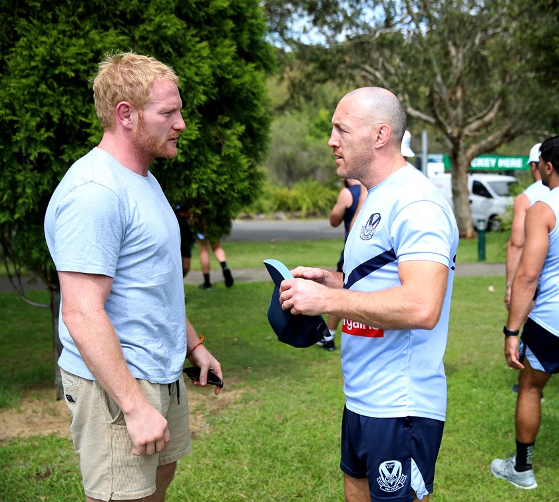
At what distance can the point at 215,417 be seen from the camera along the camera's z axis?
5195 mm

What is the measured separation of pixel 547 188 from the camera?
550cm

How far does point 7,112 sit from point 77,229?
107 inches

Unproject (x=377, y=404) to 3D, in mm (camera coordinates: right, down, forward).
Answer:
(370, 578, 2408)

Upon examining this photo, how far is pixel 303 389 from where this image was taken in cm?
584

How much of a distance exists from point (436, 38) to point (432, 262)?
18300mm

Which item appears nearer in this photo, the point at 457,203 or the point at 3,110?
the point at 3,110

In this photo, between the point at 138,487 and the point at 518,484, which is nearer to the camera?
the point at 138,487

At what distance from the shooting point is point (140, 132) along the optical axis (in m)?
2.41

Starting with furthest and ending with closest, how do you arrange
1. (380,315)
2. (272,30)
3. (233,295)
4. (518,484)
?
(272,30) → (233,295) → (518,484) → (380,315)

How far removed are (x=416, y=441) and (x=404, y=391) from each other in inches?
7.5

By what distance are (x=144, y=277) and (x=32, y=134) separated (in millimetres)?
2645

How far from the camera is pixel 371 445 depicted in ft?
7.90

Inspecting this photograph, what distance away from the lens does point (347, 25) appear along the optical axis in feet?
64.2

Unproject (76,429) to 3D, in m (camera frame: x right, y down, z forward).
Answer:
(-0.76, 0.67, 2.41)

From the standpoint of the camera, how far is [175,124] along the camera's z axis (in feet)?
8.17

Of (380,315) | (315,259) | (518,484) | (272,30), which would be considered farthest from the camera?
(272,30)

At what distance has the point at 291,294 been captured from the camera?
2293 mm

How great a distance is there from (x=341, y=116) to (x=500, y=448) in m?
3.22

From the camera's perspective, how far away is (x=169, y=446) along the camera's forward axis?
8.86ft

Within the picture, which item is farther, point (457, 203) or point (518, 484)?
point (457, 203)

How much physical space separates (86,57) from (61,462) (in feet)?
9.24

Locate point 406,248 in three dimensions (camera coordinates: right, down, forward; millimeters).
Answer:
(441, -8, 2225)
